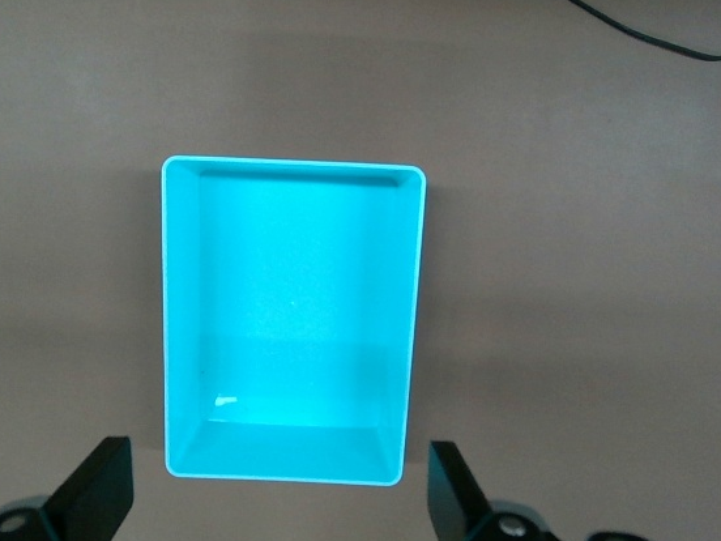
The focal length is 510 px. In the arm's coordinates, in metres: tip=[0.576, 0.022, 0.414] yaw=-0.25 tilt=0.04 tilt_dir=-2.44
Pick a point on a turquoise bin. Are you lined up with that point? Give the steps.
Turquoise bin: at (293, 255)
Going straight down, the gripper lands at: (313, 266)
Gap right in the image ~ -0.022 m
Gap up in the image ~ 0.013 m
Image right, in the arm's axes = (cos(yaw), sin(yaw)) = (cos(-0.25), sin(-0.25)) = (0.969, -0.247)
Image up, in the arm's axes = (-sin(yaw), cos(yaw)) = (0.247, 0.969)
Move = gap right * image right + gap up * image up = -0.022 * (0.969, -0.247) + 0.013 * (0.247, 0.969) = (-0.018, 0.018) m
New position = tip + move = (0.576, 0.022) + (-0.018, 0.018) = (0.558, 0.040) m
Length of the move = sqrt((-0.018)**2 + 0.018**2) = 0.025 m
Lined up (within 0.02 m)? 0.025 >= 0.02, so no
